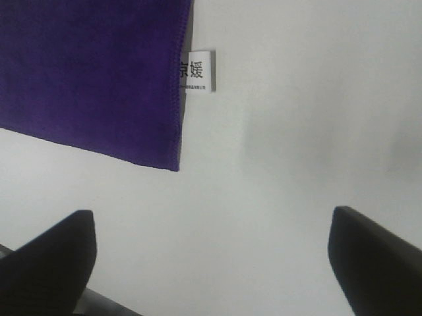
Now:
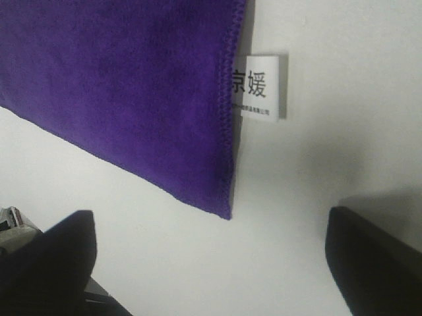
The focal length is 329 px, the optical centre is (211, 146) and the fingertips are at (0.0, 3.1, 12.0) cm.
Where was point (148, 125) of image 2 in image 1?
[109, 108]
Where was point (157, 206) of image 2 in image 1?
[116, 176]
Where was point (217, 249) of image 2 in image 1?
[167, 198]
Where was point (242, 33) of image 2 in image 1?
[186, 37]
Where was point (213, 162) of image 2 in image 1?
[165, 128]
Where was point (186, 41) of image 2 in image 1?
[144, 42]
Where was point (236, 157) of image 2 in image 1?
[182, 124]
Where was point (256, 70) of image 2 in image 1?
[195, 61]
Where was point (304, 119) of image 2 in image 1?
[227, 91]
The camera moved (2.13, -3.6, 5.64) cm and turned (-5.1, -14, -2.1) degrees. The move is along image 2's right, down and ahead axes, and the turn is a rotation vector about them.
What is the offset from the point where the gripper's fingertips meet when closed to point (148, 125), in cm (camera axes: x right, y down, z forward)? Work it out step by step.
In image 1: (109, 108)
Lens distortion: small
Corrected for the turn = (109, 108) rotated by (5.1, 14, 2.1) degrees = (194, 78)
Shift in y = 78 - 125 = -47 px
Pixels from centre = 78 - 146 = -68 px
Depth = (focal length · move down - pixels from centre · move ahead) / shift = (329 · (-3.6) - (-68) · 5.64) / (-47) = (-1184.4 - (-383.52)) / (-47) = -800.88 / (-47) = 17.0 cm
Right of the camera = (x - centre x) · depth / focal length = (148 - 211) · 17.0 / 329 = -3.3 cm
Down from the camera = (y - centre y) · depth / focal length = (125 - 146) · 17.0 / 329 = -1.1 cm
Offset = (right, down, depth) - fingertips = (-3.3, -1.1, 17.0) - (0.0, 3.1, 12.0) = (-3.3, -4.2, 5.0) cm
Is that point where the fingertips would close? no
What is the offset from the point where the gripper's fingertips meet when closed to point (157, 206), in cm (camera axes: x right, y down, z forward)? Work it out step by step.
In image 1: (116, 176)
Lens distortion: small
Corrected for the turn = (116, 176) rotated by (5.1, 14, 2.1) degrees = (199, 144)
Shift in y = 144 - 206 = -62 px
Pixels from centre = 144 - 146 = -2 px
Depth = (focal length · move down - pixels from centre · move ahead) / shift = (329 · (-3.6) - (-2) · 5.64) / (-62) = (-1184.4 - (-11.28)) / (-62) = -1173.12 / (-62) = 18.9 cm
Right of the camera = (x - centre x) · depth / focal length = (157 - 211) · 18.9 / 329 = -3.1 cm
Down from the camera = (y - centre y) · depth / focal length = (206 - 146) · 18.9 / 329 = 3.4 cm
Offset = (right, down, depth) - fingertips = (-3.1, 3.4, 18.9) - (0.0, 3.1, 12.0) = (-3.1, 0.3, 6.9) cm
Is that point where the fingertips would close? no
